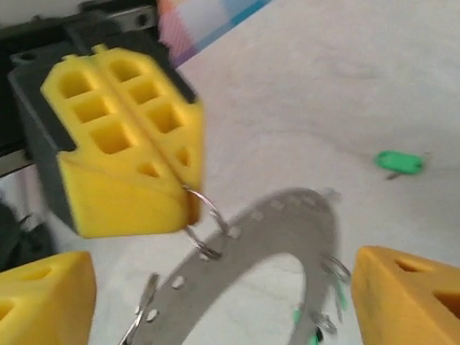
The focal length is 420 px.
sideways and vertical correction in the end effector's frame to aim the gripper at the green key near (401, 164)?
right: 0.188 meters, down: 0.166 meters
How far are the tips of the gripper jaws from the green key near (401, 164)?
~0.391 meters
